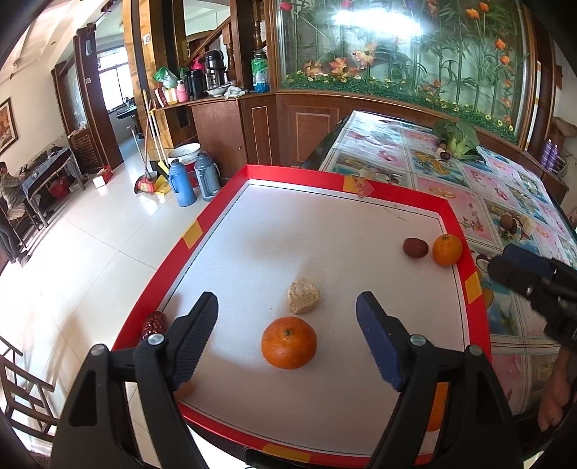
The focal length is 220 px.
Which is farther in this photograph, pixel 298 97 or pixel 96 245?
pixel 96 245

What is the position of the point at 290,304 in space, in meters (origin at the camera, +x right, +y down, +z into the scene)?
(0.003, 0.045, 0.145)

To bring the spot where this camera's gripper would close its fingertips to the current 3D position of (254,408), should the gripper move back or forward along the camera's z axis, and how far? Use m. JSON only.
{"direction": "back", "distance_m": 0.026}

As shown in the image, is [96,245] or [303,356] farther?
[96,245]

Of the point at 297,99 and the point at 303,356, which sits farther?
the point at 297,99

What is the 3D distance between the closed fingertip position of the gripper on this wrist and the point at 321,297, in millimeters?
40

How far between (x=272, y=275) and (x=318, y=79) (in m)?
1.346

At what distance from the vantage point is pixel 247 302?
0.524 feet

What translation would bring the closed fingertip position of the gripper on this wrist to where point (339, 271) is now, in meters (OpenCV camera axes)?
(0.044, -0.007, 0.046)

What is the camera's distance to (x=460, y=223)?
0.234m

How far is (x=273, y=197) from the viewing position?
0.251 m

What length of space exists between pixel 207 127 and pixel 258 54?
608 millimetres

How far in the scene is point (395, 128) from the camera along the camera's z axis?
498mm

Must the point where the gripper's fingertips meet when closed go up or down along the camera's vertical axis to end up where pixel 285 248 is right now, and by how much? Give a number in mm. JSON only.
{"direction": "up", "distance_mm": 26}

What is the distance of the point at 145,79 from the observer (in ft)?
3.873

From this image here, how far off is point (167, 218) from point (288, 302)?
5.177 feet

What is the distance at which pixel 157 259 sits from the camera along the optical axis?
1.177 meters

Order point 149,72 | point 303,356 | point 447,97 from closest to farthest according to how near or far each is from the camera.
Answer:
point 303,356, point 447,97, point 149,72

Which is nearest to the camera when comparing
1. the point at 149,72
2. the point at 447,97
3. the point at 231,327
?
the point at 231,327

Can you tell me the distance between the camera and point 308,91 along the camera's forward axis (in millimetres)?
1099

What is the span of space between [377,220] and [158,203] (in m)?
1.815

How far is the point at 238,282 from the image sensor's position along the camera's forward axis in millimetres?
173

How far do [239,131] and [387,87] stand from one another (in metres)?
0.962

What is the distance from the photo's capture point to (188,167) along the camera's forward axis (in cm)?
143.2

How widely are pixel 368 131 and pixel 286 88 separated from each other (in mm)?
1004

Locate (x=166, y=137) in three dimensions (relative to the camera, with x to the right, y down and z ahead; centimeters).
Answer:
(-101.9, -85.1, 154.4)

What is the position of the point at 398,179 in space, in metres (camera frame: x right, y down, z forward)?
(0.175, -0.092, 0.307)
